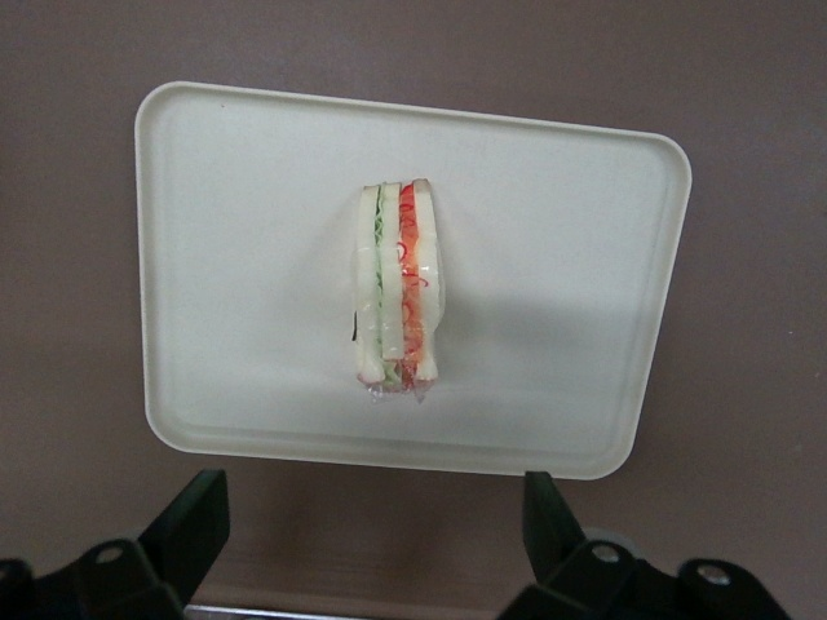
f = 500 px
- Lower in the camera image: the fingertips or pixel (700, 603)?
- pixel (700, 603)
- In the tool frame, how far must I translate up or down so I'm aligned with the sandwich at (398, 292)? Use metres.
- 0.04 metres up
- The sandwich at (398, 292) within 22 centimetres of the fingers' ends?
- yes
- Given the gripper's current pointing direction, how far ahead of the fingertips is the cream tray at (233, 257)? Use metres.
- 0.21 metres
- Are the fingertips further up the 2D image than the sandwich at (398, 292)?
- no
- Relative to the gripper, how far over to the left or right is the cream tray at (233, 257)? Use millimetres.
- 118 millimetres to the left
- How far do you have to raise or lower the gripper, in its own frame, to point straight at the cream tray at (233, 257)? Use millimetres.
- 61 millimetres up
